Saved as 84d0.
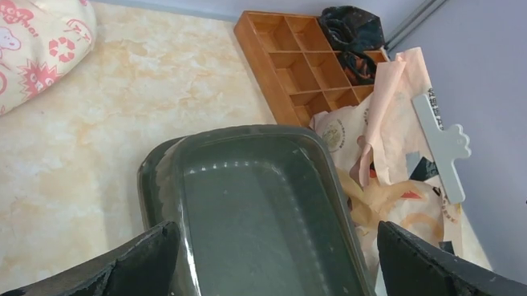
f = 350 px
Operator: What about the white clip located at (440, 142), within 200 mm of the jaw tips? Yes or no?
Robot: no
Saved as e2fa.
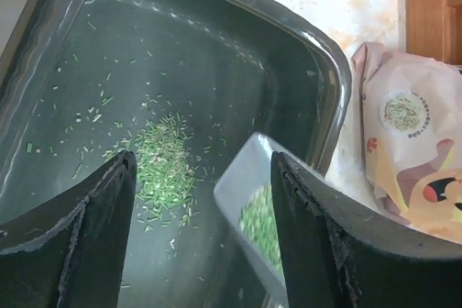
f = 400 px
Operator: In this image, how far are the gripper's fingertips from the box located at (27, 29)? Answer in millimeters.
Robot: 166 mm.
